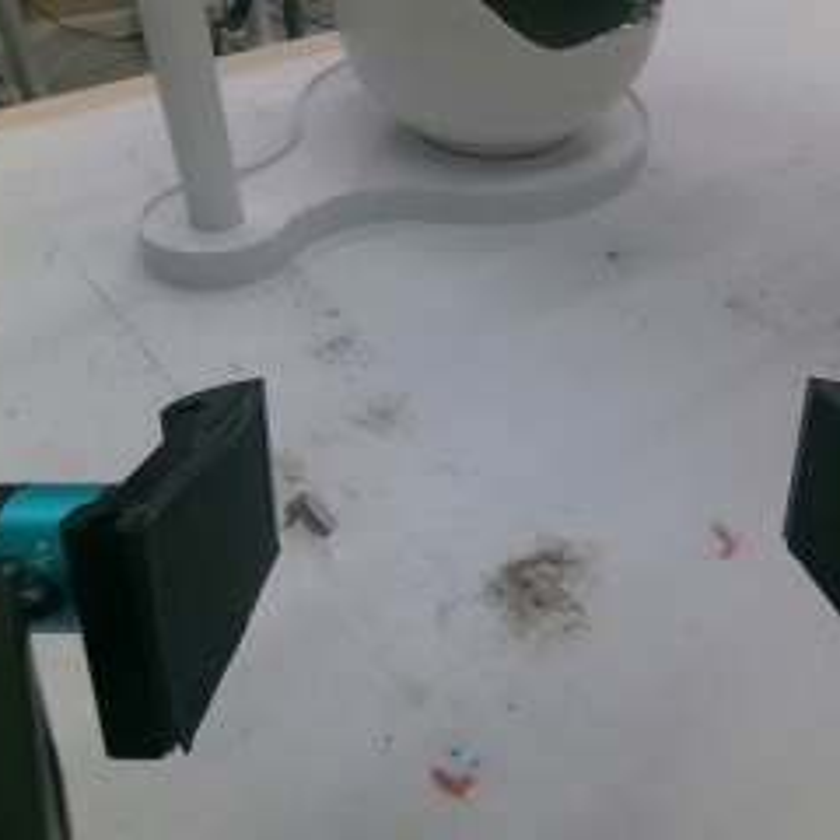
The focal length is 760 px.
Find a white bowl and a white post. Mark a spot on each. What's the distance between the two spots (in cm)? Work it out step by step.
White bowl: at (488, 92), depth ≈ 29.0 cm
White post: at (211, 166), depth ≈ 27.4 cm
Difference across the image ≈ 10.6 cm
Depth difference = 29.0 - 27.4 = 1.6 cm
Total distance = sqrt(difference across the image^2 + depth difference^2) = sqrt(10.6^2 + 1.6^2) = 10.7 cm
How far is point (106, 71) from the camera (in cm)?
194.2
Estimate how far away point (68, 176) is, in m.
0.339
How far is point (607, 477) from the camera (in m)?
0.229
